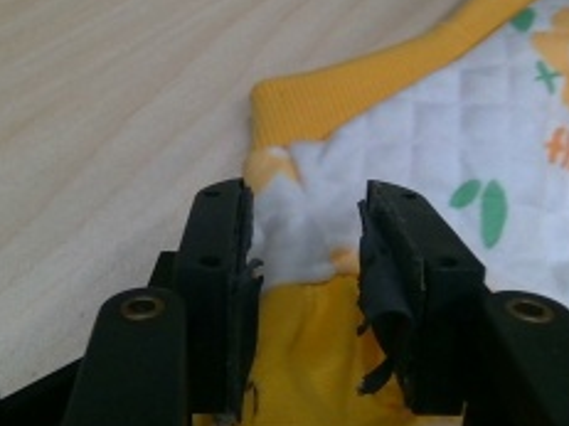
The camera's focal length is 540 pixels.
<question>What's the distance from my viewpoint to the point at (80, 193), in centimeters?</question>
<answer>13.6 centimeters</answer>
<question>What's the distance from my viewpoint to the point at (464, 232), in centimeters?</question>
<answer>12.3 centimeters</answer>
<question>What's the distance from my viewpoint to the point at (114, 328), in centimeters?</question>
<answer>6.7 centimeters</answer>
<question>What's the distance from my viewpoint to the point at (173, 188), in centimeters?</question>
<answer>13.9 centimeters</answer>
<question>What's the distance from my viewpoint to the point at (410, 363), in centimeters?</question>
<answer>7.5 centimeters</answer>
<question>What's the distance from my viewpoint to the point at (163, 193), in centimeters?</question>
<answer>13.8 centimeters</answer>
